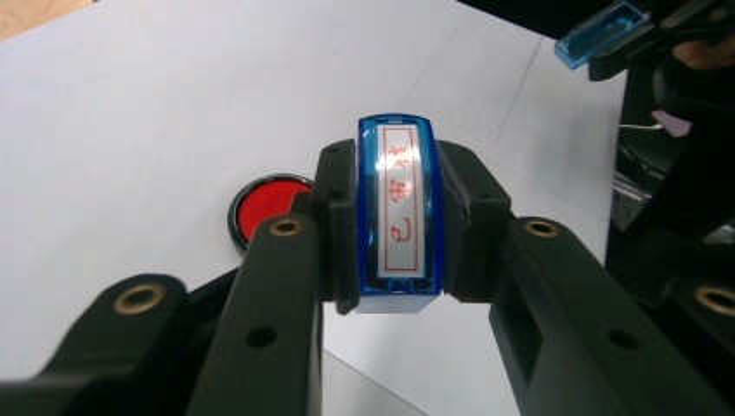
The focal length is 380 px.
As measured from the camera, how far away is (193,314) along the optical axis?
70 millimetres

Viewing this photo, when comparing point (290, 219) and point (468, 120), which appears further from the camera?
point (468, 120)

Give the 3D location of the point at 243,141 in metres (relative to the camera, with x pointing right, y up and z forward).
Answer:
(-0.094, 0.051, 0.286)

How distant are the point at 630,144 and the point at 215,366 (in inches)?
33.89

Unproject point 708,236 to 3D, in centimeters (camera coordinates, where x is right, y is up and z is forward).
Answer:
(36.7, -3.1, 40.2)

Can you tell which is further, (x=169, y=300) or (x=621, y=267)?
(x=621, y=267)

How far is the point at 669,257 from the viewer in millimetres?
305

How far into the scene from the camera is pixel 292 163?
282 mm

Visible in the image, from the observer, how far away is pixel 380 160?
10.3cm

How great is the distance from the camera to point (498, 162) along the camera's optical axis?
321mm

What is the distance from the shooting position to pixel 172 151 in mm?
270

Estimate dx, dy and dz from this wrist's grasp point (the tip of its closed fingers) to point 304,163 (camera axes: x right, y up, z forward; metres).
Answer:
(-0.052, 0.029, 0.176)

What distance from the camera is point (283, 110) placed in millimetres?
312

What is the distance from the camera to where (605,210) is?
311mm

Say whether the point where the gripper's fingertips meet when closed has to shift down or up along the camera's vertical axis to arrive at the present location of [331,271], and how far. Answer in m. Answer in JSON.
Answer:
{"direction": "down", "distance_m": 0.020}

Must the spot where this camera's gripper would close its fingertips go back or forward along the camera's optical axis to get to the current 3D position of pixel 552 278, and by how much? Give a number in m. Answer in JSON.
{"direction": "back", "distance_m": 0.043}

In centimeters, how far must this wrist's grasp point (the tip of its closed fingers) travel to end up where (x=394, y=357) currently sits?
14.1

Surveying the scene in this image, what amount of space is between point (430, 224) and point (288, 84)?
0.273 meters

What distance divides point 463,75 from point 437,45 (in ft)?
0.166

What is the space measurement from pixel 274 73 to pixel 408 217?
11.15 inches

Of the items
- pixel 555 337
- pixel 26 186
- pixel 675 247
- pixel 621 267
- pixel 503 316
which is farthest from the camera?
pixel 675 247

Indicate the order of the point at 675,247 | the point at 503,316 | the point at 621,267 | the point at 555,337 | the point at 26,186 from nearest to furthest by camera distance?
the point at 555,337 → the point at 503,316 → the point at 26,186 → the point at 621,267 → the point at 675,247

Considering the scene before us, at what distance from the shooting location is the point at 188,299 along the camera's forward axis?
2.58 inches

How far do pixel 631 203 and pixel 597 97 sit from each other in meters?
0.459

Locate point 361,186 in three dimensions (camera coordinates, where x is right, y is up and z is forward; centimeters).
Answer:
(-0.2, 0.6, 10.1)

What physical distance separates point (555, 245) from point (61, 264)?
0.836 ft

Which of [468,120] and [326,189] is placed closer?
[326,189]
